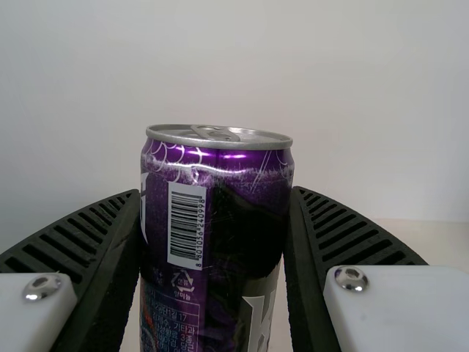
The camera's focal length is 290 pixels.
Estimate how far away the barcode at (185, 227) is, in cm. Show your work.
Actual span ≈ 2.7 cm
Opposite edges: (185, 267), (187, 185)
Span in the image = √((187 − 185)² + (267 − 185)²) = 82 px
Depth = focal length × actual span ÷ span in the image = 290 × 2.7 ÷ 82 = 9.5 cm
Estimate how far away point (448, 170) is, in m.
0.310
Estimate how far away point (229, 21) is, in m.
0.220
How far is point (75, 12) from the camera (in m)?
0.216
